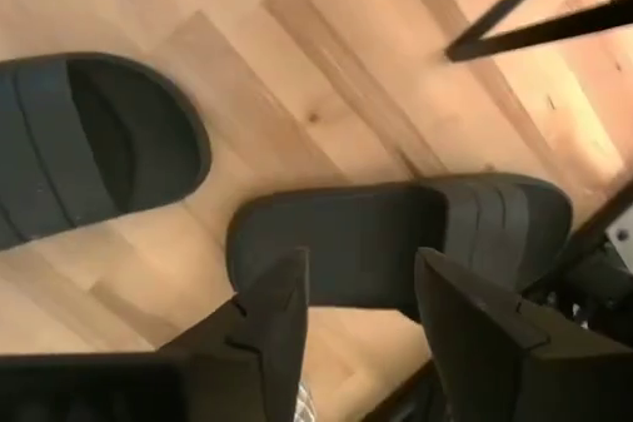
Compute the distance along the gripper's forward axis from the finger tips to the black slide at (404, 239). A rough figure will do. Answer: 6 inches.
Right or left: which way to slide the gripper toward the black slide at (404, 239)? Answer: Right.
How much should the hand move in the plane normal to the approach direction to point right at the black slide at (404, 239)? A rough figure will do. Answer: Right 1 inch and down 3 inches.
